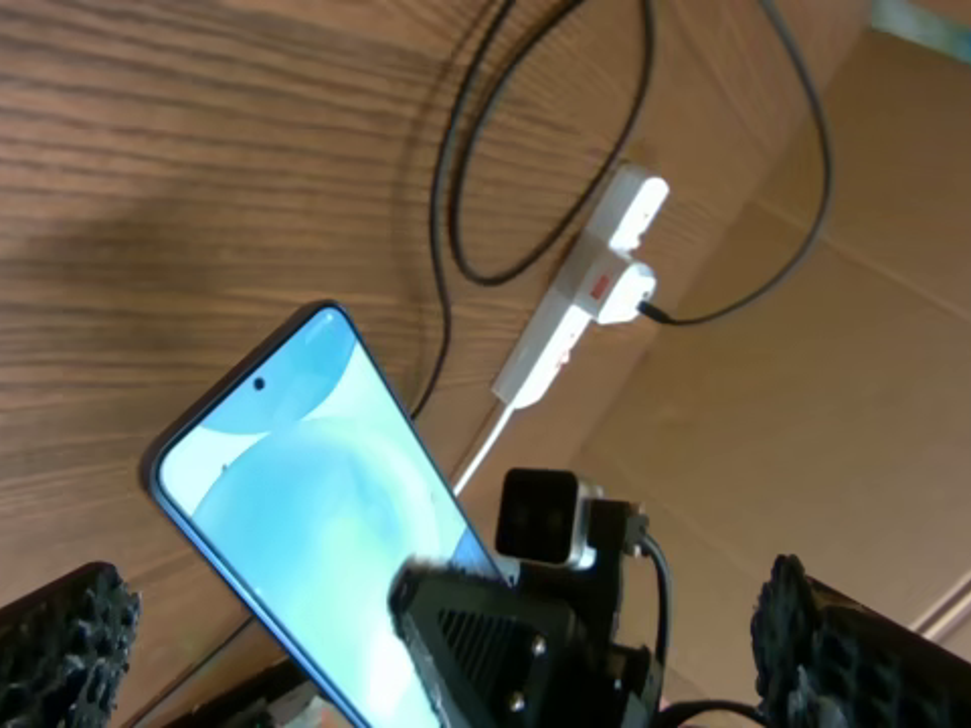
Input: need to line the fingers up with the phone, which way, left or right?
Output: left
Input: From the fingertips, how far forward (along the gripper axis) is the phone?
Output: 7.8 cm
